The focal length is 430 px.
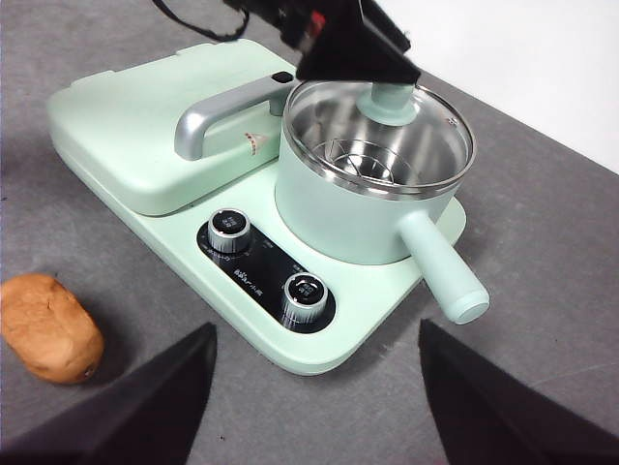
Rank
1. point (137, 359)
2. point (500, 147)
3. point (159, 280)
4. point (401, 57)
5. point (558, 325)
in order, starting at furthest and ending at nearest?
point (500, 147)
point (558, 325)
point (159, 280)
point (137, 359)
point (401, 57)

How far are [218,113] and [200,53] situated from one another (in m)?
0.170

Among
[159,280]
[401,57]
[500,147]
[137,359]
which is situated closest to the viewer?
[401,57]

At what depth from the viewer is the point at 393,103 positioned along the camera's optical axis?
328mm

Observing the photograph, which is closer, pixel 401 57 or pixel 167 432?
pixel 167 432

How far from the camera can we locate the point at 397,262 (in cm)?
38.0

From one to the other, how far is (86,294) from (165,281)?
0.063m

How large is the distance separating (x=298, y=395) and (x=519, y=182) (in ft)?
1.385

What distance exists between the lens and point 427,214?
333 mm

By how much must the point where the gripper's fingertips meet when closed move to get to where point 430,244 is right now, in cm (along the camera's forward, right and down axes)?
(18.9, 8.0, -2.0)

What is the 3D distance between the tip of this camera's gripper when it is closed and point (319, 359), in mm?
194

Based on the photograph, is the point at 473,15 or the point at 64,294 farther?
the point at 473,15

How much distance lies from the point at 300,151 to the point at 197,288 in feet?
0.440

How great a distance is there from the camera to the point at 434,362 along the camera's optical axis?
0.107 metres

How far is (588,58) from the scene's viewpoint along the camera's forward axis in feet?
1.971

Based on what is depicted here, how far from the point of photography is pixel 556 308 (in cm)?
44.8

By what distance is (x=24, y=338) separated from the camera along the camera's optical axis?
29.3cm

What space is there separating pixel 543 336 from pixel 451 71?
48.3 centimetres

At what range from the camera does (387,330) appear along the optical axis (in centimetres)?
39.6

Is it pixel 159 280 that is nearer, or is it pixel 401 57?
pixel 401 57

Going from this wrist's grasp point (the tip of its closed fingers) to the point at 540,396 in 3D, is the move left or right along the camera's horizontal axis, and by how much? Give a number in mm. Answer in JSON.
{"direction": "right", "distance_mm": 41}

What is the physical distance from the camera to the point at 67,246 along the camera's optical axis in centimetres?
39.7

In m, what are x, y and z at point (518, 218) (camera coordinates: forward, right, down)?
(0.536, 0.247, -0.015)

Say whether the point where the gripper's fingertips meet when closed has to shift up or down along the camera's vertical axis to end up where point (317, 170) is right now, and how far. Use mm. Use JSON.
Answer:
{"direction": "up", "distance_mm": 74}

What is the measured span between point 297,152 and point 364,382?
0.635ft

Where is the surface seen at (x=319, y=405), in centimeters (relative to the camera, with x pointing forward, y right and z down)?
(34.0, 0.2, 13.6)

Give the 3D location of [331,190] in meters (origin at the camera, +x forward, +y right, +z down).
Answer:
(0.319, 0.010, -0.030)
